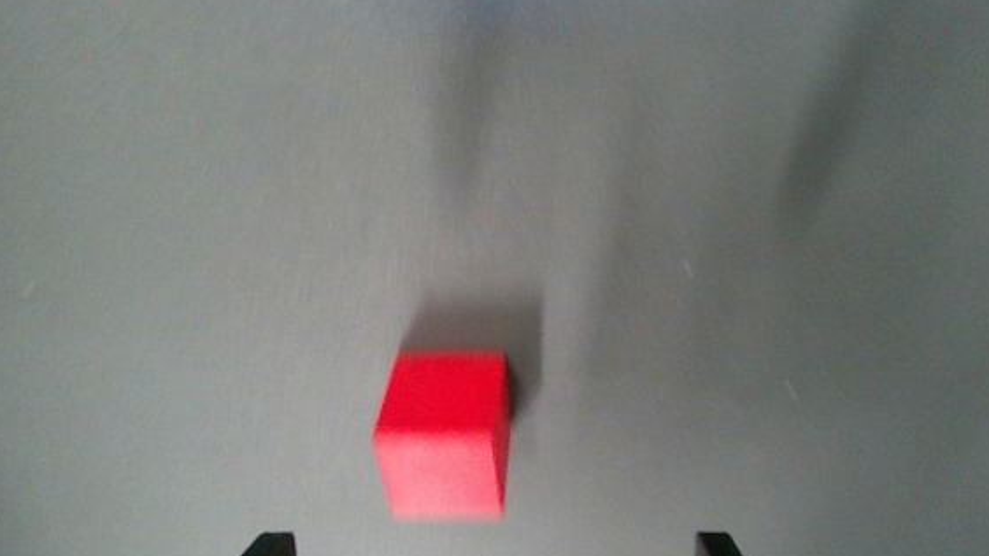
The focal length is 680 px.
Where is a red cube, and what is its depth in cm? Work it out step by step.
Position in the image: (442, 435)
Opposite edges: (442, 351), (442, 520)
Span in pixels = 520 - 351 = 169 px
Real span ≈ 5.1 cm
Distance from the camera = focal length · real span / span in pixels = 680 · 5.1 / 169 = 20.5 cm
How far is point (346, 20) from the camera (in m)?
0.164
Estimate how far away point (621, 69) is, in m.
0.167
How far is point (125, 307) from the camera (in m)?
0.214
